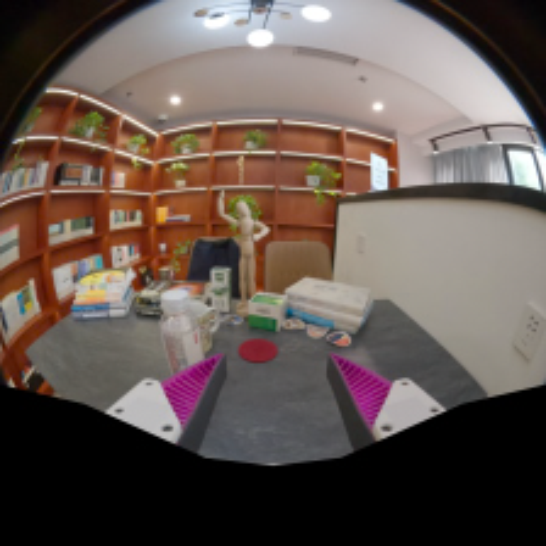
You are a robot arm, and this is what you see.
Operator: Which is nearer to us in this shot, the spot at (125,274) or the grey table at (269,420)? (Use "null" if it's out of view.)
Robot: the grey table at (269,420)
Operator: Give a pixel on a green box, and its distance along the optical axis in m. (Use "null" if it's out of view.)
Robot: (264,313), 0.5 m
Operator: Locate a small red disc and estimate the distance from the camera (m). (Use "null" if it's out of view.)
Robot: (259,352), 0.4 m
